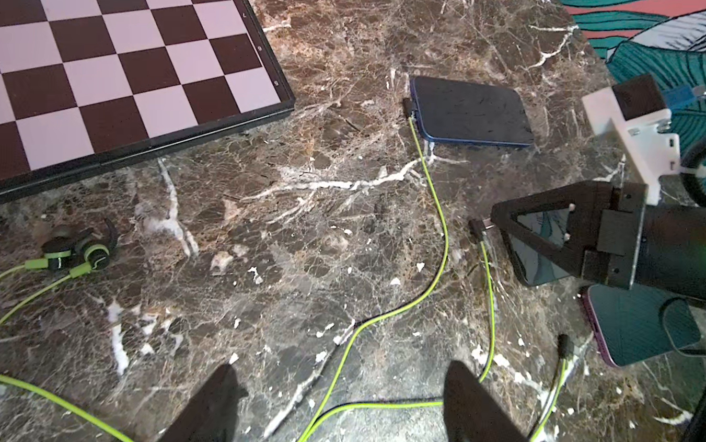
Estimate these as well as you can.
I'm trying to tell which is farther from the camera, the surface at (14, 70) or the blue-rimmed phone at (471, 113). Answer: The blue-rimmed phone at (471, 113).
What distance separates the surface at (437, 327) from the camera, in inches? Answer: 11.8 inches.
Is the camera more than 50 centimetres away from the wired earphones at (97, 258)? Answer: Nope.
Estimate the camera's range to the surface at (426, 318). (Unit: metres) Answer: 0.298 metres.
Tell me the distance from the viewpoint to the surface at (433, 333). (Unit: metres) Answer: 0.297 metres.
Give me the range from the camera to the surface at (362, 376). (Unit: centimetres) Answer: 26.5 centimetres.
